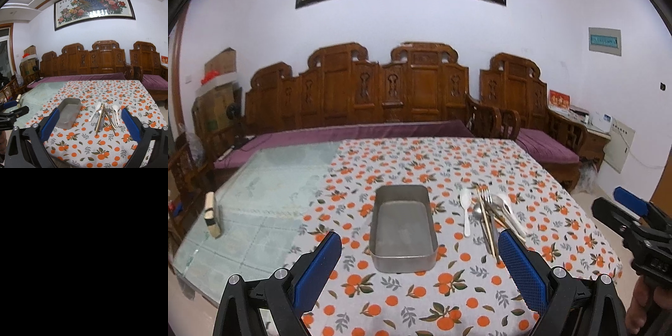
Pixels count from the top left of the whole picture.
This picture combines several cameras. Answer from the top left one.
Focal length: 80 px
Find the distance between point [77, 20] and the camera. Answer in centimetres.
Roughly 130.9 cm.

Depth to point [118, 135], please. Answer in centimetres.
Roughly 26.4 cm.

depth from camera for the empty grey metal tray near [69, 112]
Answer in centimetres.
Roughly 46.0 cm.

Camera-wise, the orange-patterned tablecloth near [86, 144] or the armchair near [154, 72], which is closer?
The orange-patterned tablecloth.

How far is point [99, 82] from me, looking through this camera, in centimetres?
Roughly 81.2 cm.

How far from the orange-patterned tablecloth near [86, 144] is the armchair near [154, 72], in centimetres?
Roughly 163.7 cm.

Tell me: point [66, 60] or point [139, 64], which is nearer the camera?
Point [139, 64].

